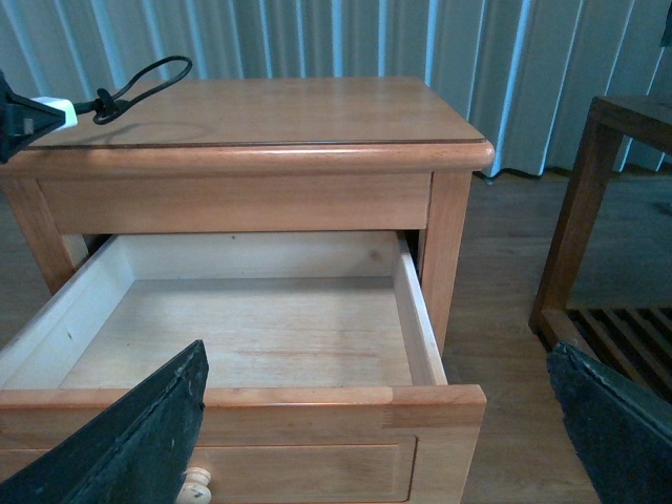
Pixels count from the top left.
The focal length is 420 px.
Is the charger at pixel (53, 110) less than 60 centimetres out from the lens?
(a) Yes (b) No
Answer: (a)
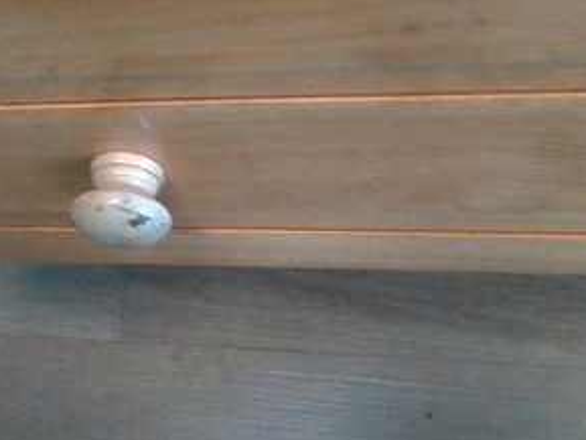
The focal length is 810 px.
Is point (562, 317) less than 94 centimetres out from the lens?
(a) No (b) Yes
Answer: (b)
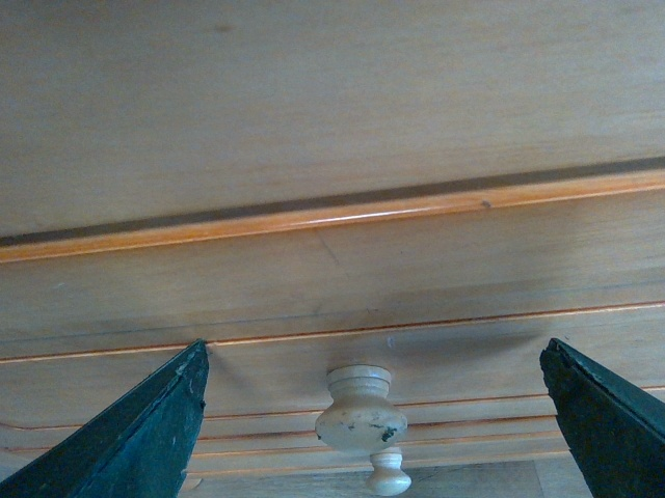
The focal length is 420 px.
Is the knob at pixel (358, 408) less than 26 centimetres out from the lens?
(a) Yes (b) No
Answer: (a)
